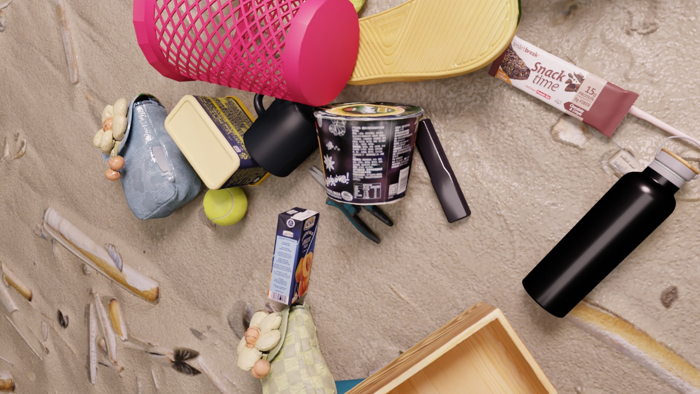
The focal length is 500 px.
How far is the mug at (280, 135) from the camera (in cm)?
69.3
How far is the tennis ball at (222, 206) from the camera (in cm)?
76.0
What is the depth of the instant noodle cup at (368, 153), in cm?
62.7
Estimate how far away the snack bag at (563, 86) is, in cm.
56.8
